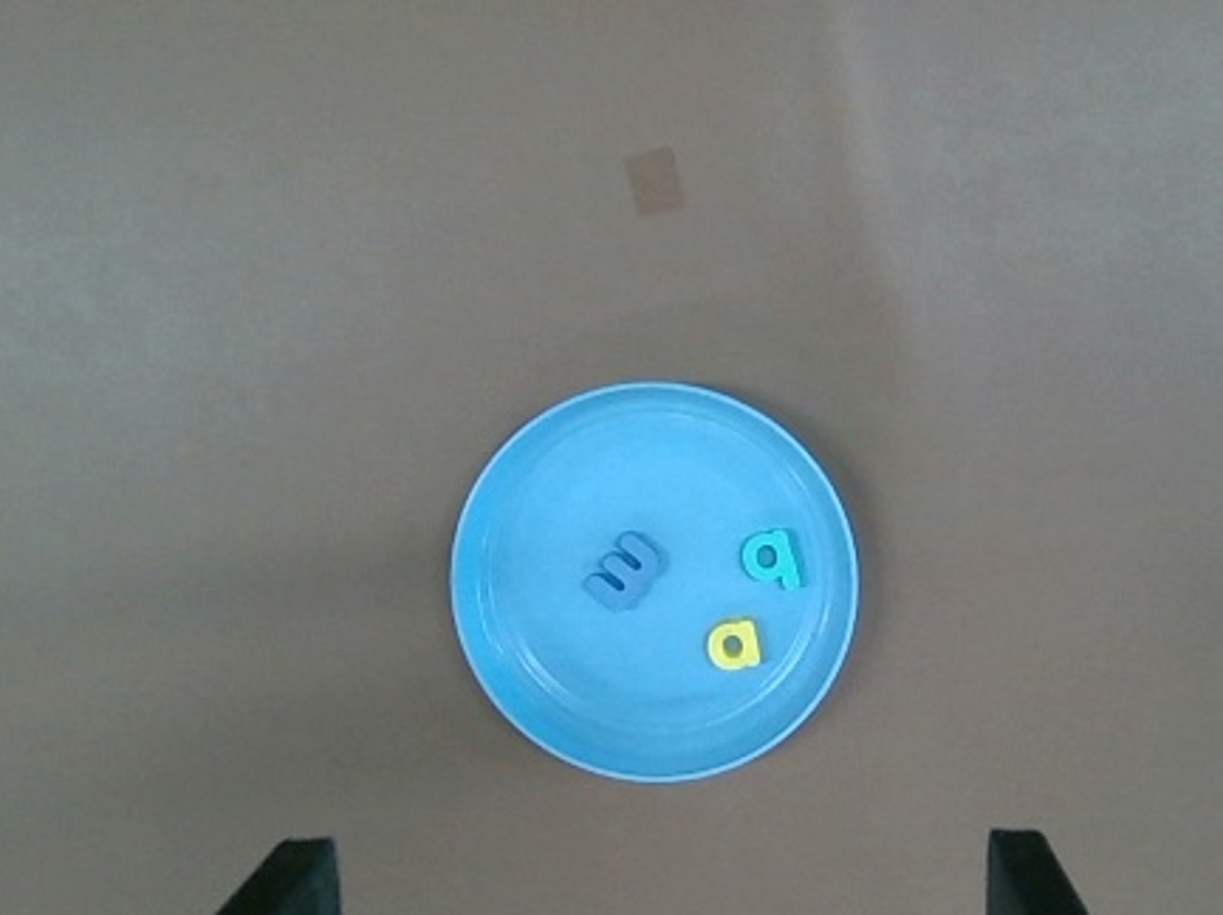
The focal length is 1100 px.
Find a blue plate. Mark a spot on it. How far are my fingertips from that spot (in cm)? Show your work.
Where the fingertips would meet: at (669, 855), depth ≈ 16.4 cm
Blue plate: at (560, 682), depth ≈ 55.3 cm
Ahead = object depth - fingertip depth = 55.3 - 16.4 = 38.9 cm
Right of the fingertips ≈ -7.9 cm
Down from the fingertips ≈ 5.9 cm
Distance = √(ahead² + right² + down²) = √(38.9² + (-7.9)² + 5.9²) = 40.1 cm
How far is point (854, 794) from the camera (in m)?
0.564
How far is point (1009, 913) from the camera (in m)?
0.136
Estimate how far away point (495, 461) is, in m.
0.526
